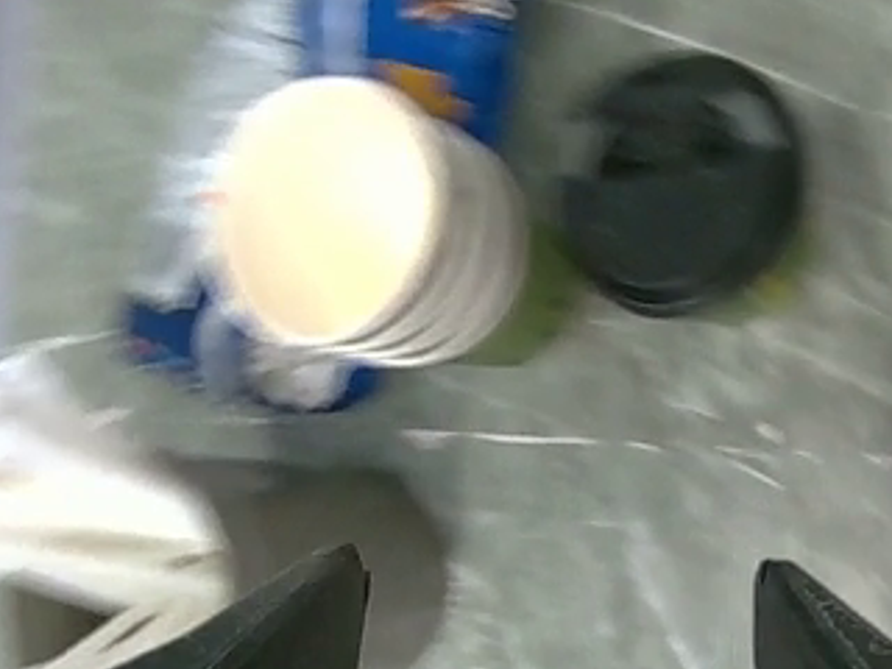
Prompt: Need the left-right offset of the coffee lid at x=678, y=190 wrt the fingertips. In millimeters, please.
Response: 29 millimeters to the right

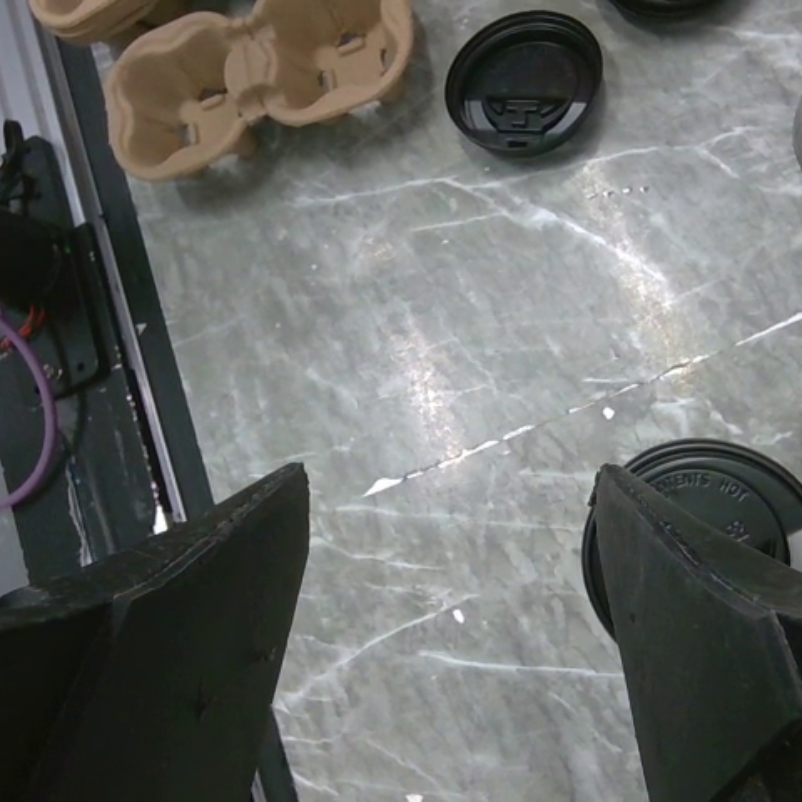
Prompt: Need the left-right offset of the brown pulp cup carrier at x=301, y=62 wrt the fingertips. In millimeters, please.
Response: 110 millimeters to the left

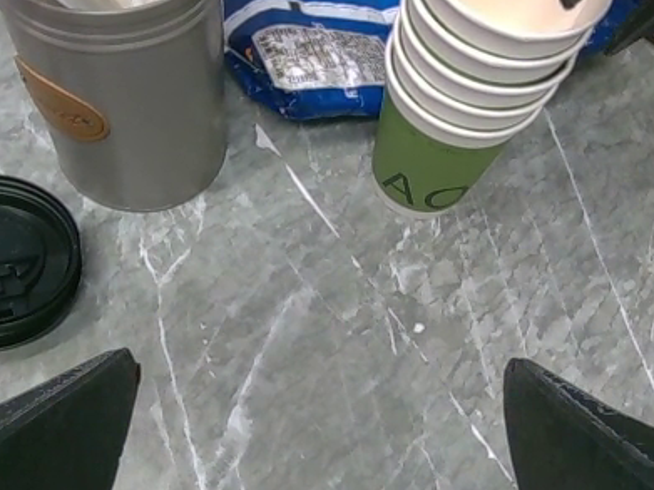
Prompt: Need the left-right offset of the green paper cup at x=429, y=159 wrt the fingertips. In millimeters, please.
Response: 52 millimeters to the right

